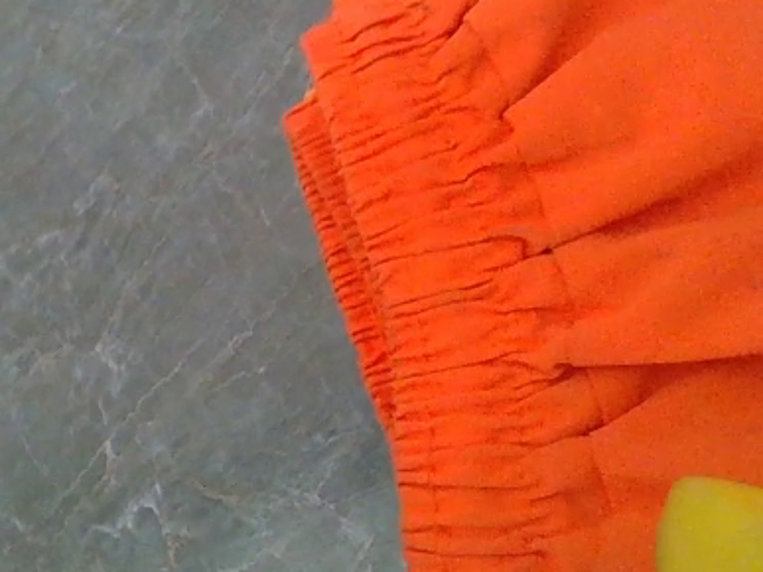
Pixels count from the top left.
Prompt: Work out how the tool tip must move in its own frame to touch the orange shorts seen at (618, 154). I need it in centimeters. No need to be exact.
Response: 7 cm right, 1 cm up, 8 cm forward

